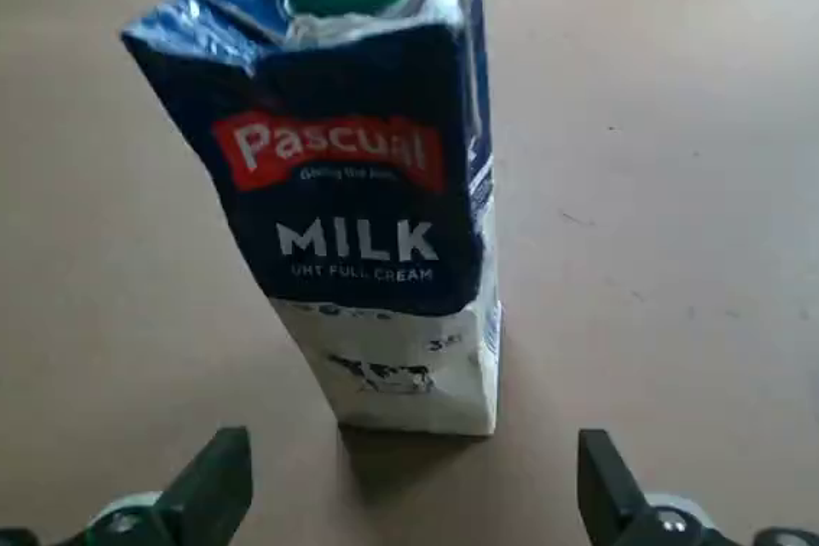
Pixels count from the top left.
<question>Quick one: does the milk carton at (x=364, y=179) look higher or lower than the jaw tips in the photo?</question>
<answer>higher</answer>
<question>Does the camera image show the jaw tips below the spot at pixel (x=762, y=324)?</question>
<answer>yep</answer>
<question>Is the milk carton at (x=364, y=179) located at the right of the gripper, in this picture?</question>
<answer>nope</answer>
